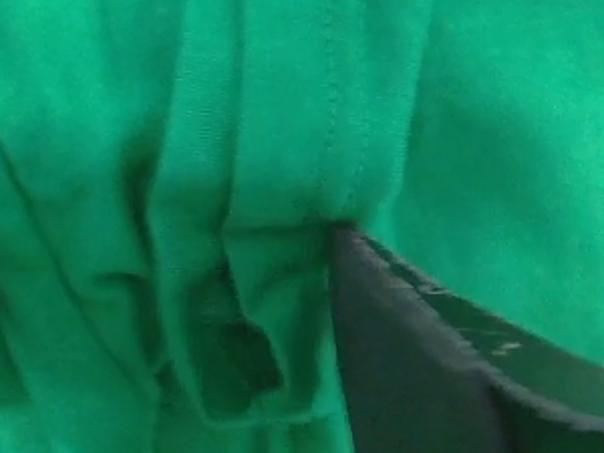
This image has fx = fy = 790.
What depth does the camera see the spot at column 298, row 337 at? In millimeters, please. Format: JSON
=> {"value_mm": 163}
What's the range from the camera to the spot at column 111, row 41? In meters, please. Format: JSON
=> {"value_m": 0.144}
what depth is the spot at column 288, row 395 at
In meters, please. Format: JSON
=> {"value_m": 0.167}
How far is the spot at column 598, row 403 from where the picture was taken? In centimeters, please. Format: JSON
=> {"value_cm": 7.6}
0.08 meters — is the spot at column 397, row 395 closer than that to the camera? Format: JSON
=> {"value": false}
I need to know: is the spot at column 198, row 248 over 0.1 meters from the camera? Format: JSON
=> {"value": true}
